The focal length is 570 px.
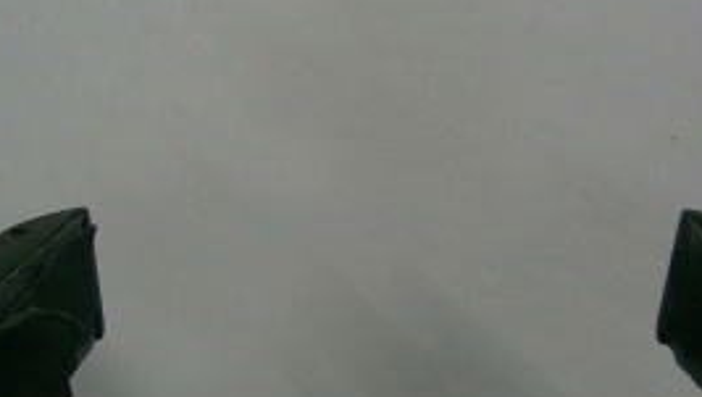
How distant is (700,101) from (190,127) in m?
0.147

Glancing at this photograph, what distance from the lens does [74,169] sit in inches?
6.06

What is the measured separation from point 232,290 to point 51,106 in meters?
0.078

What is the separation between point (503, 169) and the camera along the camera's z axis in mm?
159

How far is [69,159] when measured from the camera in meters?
0.155

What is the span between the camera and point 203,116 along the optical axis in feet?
0.531

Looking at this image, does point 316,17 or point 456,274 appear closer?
point 456,274

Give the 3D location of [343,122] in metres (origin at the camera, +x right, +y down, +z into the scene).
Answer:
(-0.002, -0.022, 0.163)

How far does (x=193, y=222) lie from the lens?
149 millimetres

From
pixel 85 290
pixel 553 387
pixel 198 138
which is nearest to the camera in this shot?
pixel 85 290

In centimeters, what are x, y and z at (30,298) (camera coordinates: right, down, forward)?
(-4.0, 1.2, 6.9)

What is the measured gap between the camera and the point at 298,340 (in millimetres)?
139

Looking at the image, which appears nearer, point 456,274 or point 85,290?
point 85,290

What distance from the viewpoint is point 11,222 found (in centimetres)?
14.6

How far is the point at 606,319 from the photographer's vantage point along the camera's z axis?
0.144 meters

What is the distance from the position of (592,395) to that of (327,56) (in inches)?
4.53

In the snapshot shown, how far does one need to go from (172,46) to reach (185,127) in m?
0.029

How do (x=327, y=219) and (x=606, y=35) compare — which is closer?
(x=327, y=219)

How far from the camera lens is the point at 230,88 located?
0.166m

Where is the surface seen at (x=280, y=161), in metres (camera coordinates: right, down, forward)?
(-0.020, -0.010, 0.157)

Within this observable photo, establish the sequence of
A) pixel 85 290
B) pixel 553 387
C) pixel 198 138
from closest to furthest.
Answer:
pixel 85 290
pixel 553 387
pixel 198 138

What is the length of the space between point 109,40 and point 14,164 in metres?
0.047

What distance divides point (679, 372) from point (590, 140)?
0.208 ft
